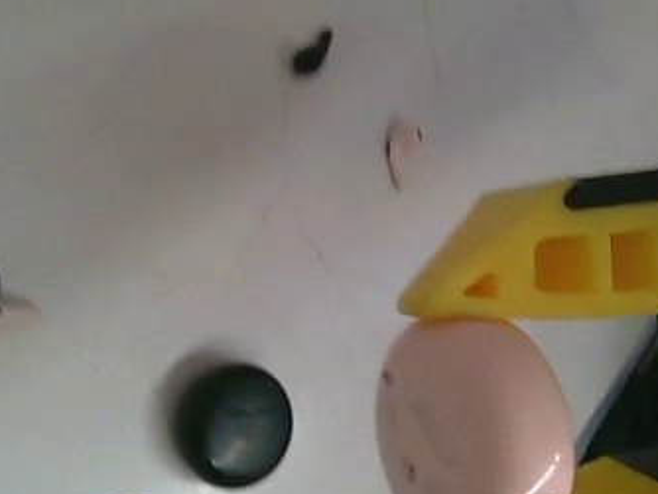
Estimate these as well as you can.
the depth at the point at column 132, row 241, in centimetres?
Close to 30.0 cm.
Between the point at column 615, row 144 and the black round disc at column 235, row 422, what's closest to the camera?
The black round disc at column 235, row 422 is closer to the camera.
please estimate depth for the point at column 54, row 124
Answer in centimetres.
Close to 28.6 cm.
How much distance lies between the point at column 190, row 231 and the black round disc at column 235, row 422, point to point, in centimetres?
Looks like 7.9 cm.
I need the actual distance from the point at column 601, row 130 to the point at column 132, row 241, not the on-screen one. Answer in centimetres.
Around 35.0 cm, point to point.
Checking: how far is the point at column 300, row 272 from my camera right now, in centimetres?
Depth: 34.8 cm.
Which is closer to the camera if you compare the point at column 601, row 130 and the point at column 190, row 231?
The point at column 190, row 231, I think.
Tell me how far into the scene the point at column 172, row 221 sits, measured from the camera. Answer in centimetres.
The depth is 31.1 cm.
